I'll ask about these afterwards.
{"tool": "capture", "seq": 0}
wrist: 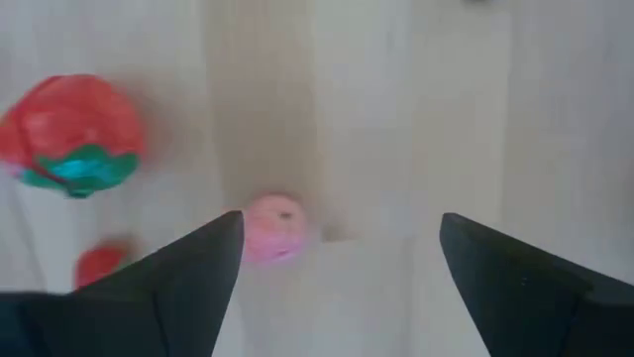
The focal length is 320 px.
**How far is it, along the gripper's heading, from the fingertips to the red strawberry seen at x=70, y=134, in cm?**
1.4cm

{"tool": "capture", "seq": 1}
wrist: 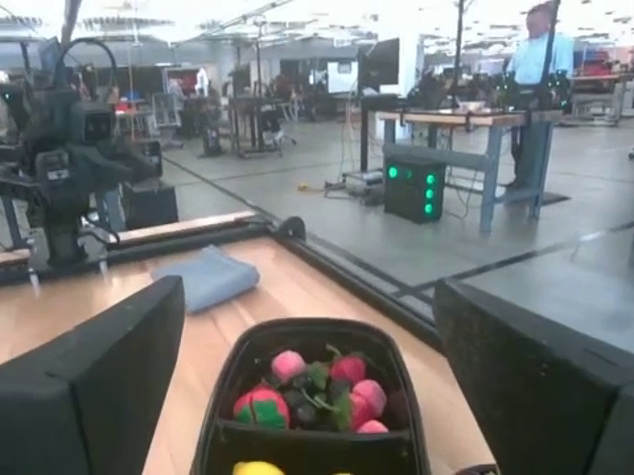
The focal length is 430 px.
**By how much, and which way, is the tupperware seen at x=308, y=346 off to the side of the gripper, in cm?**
Right by 3.1cm

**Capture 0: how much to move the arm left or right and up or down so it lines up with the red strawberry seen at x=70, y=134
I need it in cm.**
Left by 9.7cm and up by 3.1cm

